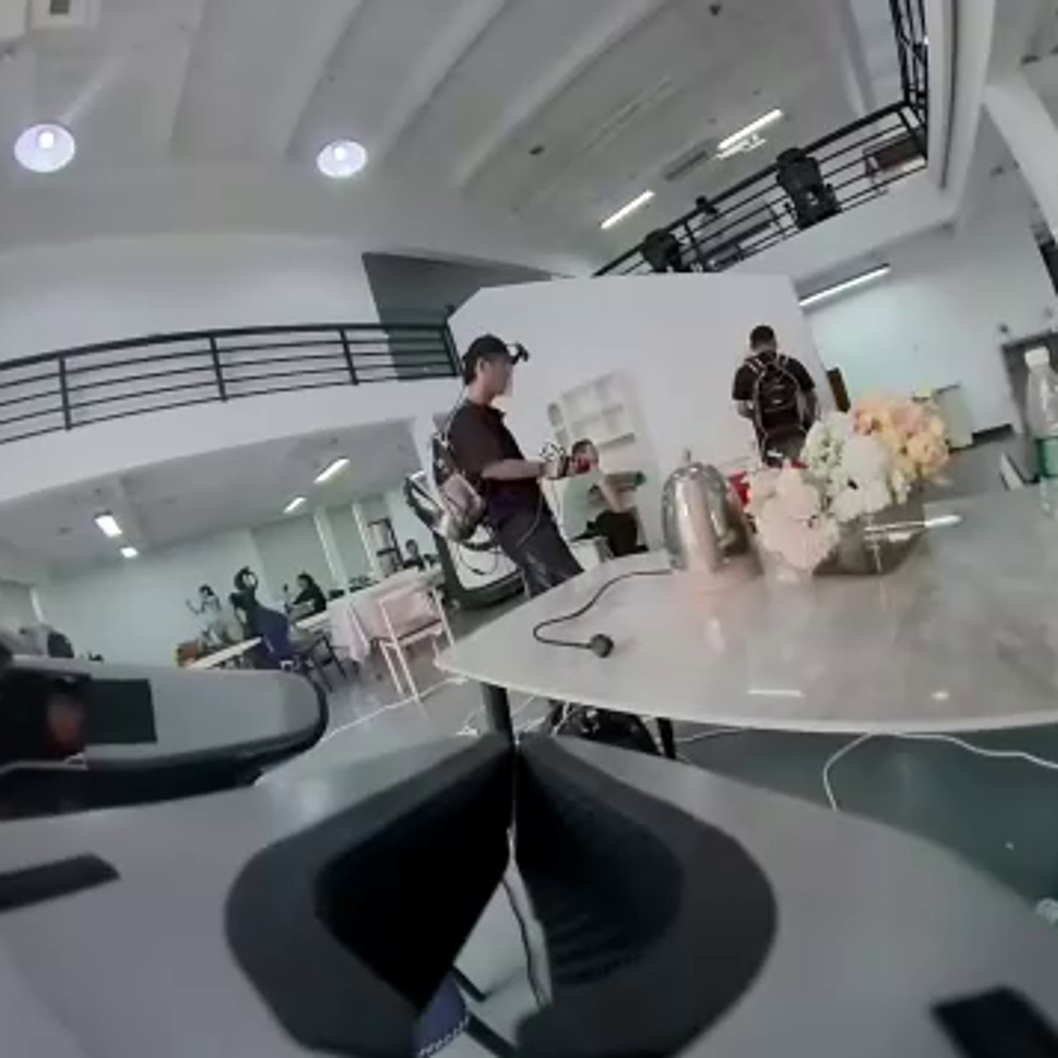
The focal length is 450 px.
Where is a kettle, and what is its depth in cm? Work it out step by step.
Location: (703, 529)
Edge pixels: (706, 463), (706, 576)
Apparent span = 576 − 463 = 113 px
Actual span ≈ 18.6 cm
Depth = focal length × actual span / apparent span = 450 × 18.6 / 113 = 74.1 cm
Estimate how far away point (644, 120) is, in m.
5.38
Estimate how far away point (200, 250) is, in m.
3.97
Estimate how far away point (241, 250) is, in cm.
427.3
